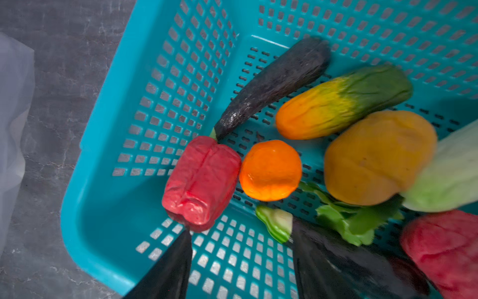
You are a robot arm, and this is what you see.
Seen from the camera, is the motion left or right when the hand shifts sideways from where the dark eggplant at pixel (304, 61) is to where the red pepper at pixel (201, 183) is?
left
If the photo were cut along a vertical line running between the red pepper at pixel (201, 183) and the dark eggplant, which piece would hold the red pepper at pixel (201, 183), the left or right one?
left
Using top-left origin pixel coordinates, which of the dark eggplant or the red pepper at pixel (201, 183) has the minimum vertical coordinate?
the dark eggplant
